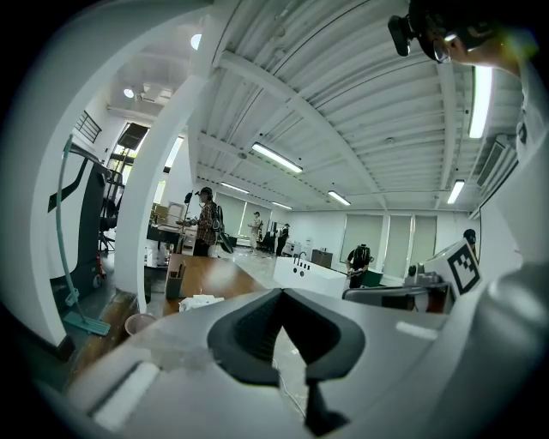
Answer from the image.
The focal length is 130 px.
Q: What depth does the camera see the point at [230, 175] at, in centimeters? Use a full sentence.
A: Relative to the camera, the point at [230, 175] sits at a depth of 438.7 cm.
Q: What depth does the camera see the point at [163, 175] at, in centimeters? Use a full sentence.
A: Relative to the camera, the point at [163, 175] sits at a depth of 454.4 cm.
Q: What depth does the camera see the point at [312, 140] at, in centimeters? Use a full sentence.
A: Relative to the camera, the point at [312, 140] sits at a depth of 206.9 cm.
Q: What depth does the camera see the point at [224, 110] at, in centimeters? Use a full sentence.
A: Relative to the camera, the point at [224, 110] sits at a depth of 165.7 cm.
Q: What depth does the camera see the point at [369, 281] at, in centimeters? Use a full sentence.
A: Relative to the camera, the point at [369, 281] sits at a depth of 315.6 cm.
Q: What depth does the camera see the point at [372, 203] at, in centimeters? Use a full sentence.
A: Relative to the camera, the point at [372, 203] sits at a depth of 395.1 cm.
